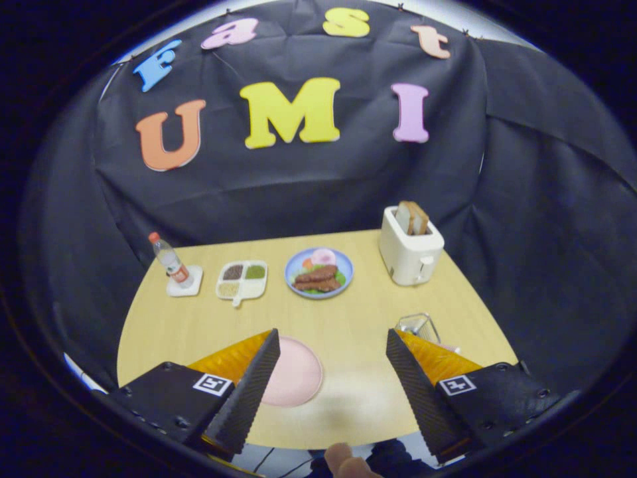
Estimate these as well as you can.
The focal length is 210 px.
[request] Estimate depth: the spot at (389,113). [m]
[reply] It's 0.646 meters away.
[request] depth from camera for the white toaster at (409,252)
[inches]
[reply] I'd estimate 19.5 inches.
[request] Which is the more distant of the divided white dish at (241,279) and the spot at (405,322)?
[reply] The divided white dish at (241,279) sits farther back.
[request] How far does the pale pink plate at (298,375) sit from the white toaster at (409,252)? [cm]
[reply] The distance is about 42.3 centimeters.
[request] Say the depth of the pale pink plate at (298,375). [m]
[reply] That's 0.362 meters.
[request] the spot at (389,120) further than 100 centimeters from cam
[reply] Nope
